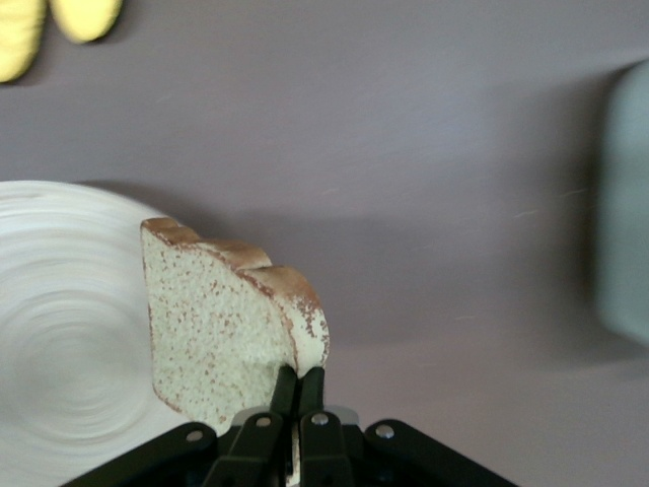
How much distance lies between the point at [120, 459] and the slice @ [218, 325], point to point? A rough figure will do. Reply in plain English.
Answer:
It comes to 8 cm.
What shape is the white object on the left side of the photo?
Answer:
Round, like a disc
From this vantage point, how far off is the slice @ [218, 325]? A rough figure will do. Reply in plain English.
Answer:
Roughly 17 cm from the viewpoint.
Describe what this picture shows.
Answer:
A black gripper holds a slice of bread by a white plate on a grey surface, with two yellow objects at the top left and a blurry pale green object at the right edge.
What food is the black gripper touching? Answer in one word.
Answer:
Bread
